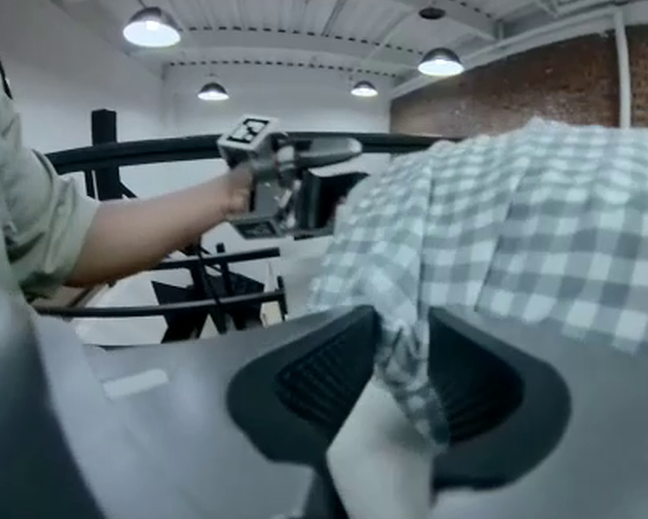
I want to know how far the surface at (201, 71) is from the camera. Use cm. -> 439 cm
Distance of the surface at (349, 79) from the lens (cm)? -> 494 cm
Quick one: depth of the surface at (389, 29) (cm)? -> 272 cm
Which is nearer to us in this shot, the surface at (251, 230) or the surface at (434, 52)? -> the surface at (251, 230)
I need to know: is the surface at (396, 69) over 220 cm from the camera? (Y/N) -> Y
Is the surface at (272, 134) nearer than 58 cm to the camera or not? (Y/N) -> Y
